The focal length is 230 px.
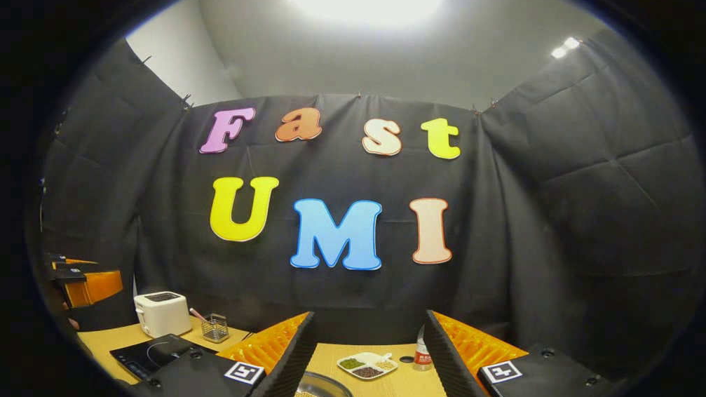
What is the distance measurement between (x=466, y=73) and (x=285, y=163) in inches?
89.81

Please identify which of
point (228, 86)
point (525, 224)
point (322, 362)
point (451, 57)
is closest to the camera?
point (322, 362)

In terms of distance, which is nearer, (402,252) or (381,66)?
(402,252)

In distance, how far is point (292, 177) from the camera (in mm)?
989

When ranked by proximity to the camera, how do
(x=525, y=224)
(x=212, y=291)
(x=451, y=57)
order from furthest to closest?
(x=451, y=57) > (x=212, y=291) > (x=525, y=224)

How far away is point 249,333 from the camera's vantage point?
27.40 inches

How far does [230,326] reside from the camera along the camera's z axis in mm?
743

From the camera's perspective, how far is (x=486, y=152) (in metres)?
1.006

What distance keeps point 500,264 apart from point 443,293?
0.290m

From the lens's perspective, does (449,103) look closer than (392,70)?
Yes

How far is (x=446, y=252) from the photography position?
855 millimetres

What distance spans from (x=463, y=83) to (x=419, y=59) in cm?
60.4

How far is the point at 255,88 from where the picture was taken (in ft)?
7.230

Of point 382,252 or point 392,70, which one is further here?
point 392,70

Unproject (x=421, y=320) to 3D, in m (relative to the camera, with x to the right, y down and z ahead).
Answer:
(0.272, 0.558, 0.753)

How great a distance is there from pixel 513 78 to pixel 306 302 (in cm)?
309.3

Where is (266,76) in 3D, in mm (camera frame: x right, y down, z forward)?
(-1001, -1580, 2073)

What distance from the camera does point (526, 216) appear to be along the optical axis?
0.693 m

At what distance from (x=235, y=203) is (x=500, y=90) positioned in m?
2.963

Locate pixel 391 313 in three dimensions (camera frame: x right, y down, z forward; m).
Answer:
(0.147, 0.511, 0.772)

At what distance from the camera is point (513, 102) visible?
2.746 ft

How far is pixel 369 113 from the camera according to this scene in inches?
45.05

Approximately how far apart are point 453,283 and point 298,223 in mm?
712
